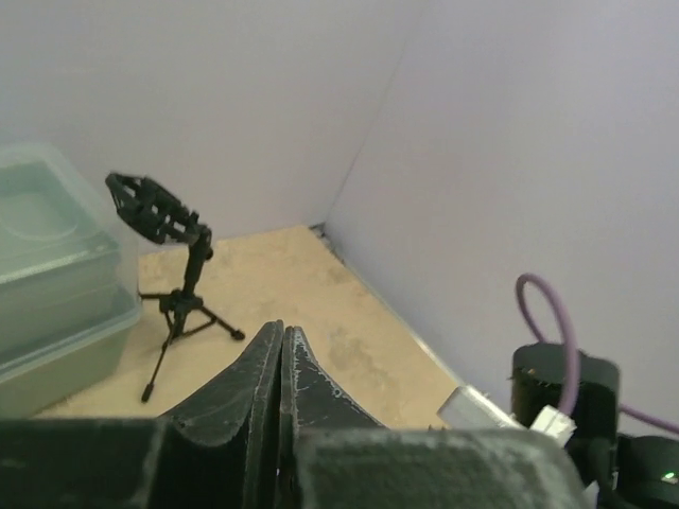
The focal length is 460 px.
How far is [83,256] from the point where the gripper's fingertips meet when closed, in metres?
0.325

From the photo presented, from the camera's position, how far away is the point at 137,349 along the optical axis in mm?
574

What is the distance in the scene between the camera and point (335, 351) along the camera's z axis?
0.714 m

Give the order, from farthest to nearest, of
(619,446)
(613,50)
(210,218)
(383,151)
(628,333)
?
(383,151)
(210,218)
(628,333)
(613,50)
(619,446)

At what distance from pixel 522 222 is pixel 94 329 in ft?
1.971

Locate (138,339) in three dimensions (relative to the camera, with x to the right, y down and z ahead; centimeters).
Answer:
(-26.6, 11.3, 58.5)

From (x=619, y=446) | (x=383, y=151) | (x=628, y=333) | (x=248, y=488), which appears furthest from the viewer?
(x=383, y=151)

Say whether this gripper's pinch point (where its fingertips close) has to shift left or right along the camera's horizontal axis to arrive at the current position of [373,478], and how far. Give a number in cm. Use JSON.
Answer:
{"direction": "right", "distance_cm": 2.0}

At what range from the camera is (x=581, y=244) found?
661mm

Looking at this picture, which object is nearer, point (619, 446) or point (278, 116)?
point (619, 446)

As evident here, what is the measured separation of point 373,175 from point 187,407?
0.840 meters

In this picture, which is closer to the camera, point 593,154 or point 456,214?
point 593,154

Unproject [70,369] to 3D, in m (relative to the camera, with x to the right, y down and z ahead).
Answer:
(-0.279, 0.119, 0.452)

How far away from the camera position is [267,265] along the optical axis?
80.4 cm

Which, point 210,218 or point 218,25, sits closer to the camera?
point 218,25

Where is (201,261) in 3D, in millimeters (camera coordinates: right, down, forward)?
(-159, 8, 514)

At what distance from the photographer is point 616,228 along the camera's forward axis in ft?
2.063

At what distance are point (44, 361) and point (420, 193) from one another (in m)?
0.630

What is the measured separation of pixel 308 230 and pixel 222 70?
1.321 ft

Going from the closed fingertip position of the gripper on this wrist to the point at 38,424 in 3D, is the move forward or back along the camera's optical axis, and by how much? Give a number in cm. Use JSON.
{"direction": "back", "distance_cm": 11.5}

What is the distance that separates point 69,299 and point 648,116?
687 millimetres

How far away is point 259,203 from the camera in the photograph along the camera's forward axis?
81.6 cm

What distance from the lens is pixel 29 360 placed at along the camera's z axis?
392mm

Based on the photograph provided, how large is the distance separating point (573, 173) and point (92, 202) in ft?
2.001

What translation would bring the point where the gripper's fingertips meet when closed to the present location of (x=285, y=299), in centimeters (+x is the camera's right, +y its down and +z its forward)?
(-7.2, 5.0, 60.9)

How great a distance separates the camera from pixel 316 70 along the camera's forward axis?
70.2 centimetres

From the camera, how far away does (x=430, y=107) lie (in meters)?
0.786
